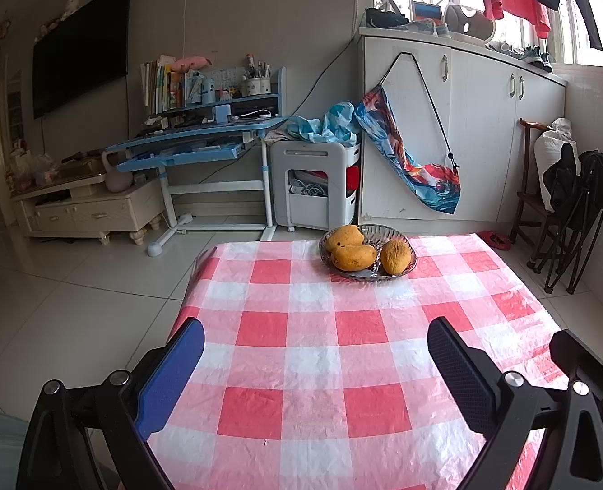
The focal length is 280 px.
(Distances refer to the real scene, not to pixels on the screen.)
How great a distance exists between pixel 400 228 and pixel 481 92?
0.817 meters

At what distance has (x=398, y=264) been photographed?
376 millimetres

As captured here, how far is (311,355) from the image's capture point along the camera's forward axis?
0.277 metres

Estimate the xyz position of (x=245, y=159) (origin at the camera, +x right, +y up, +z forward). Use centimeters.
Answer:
(-30.2, 45.5, 143.4)

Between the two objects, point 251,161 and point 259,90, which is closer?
point 259,90

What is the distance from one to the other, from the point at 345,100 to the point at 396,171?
1.540 ft

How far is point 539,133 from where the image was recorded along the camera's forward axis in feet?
3.158

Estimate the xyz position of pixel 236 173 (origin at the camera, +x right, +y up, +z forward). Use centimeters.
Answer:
(-35.9, 39.3, 146.9)

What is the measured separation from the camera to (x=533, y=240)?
111.1 cm

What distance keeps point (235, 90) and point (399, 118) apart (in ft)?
2.705

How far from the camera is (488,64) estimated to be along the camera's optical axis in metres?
0.883

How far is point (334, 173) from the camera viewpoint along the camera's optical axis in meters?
1.158

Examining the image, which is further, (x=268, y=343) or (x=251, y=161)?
(x=251, y=161)

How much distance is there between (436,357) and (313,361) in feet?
0.625

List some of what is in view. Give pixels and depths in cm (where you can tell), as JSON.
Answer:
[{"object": "glass bowl", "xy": [395, 233]}, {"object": "blue desk", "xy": [198, 147], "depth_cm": 97.7}, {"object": "black folding chair", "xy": [582, 219]}, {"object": "white cabinet", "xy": [474, 129], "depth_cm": 106.0}, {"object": "white cart", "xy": [312, 183], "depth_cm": 124.9}, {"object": "red-and-white checked cloth", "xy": [307, 354], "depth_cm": 27.7}]

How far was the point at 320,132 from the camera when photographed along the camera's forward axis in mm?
1128

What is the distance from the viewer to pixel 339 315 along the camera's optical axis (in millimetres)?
328
